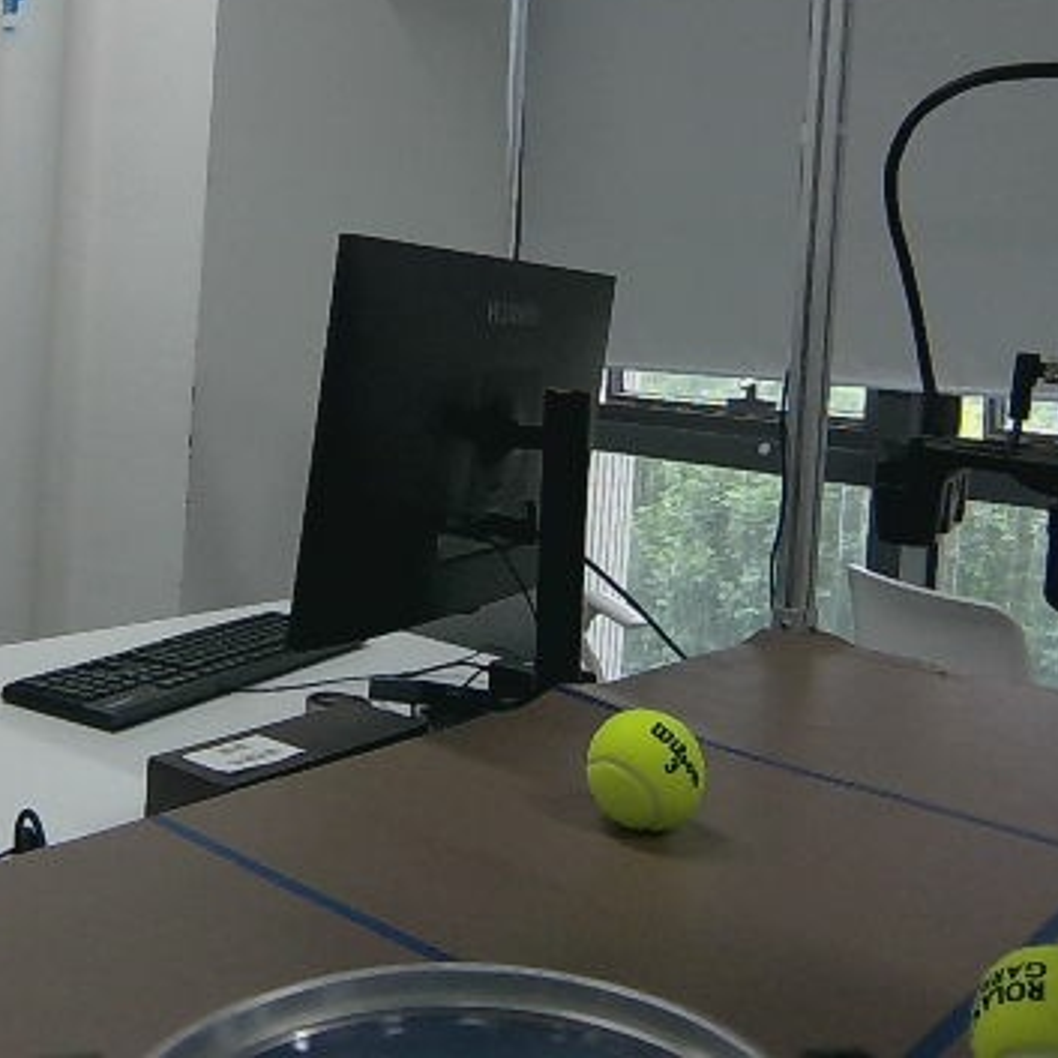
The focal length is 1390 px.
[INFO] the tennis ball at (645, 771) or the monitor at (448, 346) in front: the tennis ball
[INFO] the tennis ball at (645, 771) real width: 6.7 cm
